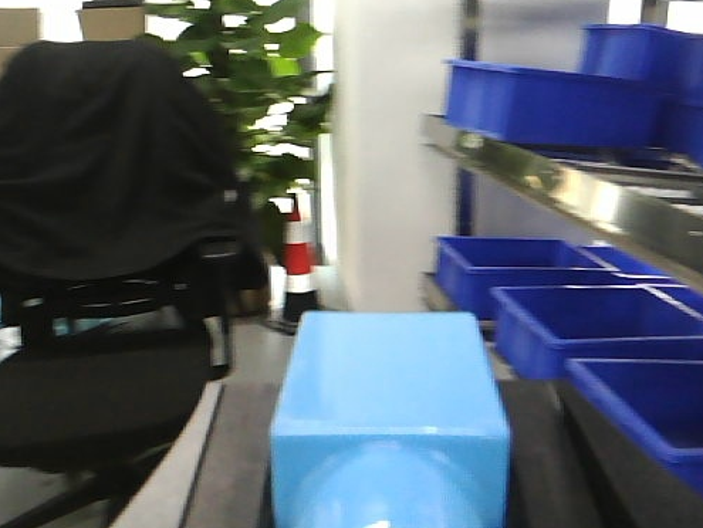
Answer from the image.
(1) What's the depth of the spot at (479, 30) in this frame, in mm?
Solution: Its depth is about 2033 millimeters.
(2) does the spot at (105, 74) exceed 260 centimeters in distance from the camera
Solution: No
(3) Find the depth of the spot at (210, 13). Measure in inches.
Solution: It's roughly 97.8 inches from the lens.
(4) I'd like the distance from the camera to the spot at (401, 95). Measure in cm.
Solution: The spot at (401, 95) sits about 212.2 centimeters away.
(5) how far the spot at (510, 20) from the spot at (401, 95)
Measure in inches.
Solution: Straight line: 15.3 inches.
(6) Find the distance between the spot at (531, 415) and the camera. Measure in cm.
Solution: Its depth is about 10.0 centimeters.
